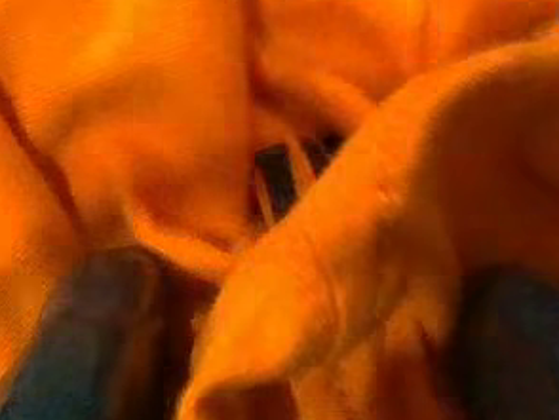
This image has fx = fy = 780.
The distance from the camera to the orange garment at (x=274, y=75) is 10.3 cm.
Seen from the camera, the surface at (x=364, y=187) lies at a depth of 8.1 cm.
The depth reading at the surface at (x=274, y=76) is 10.3 cm.
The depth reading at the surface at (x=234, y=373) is 7.4 cm.
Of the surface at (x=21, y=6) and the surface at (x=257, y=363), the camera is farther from the surface at (x=21, y=6).
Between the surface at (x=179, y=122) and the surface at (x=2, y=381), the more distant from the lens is the surface at (x=179, y=122).
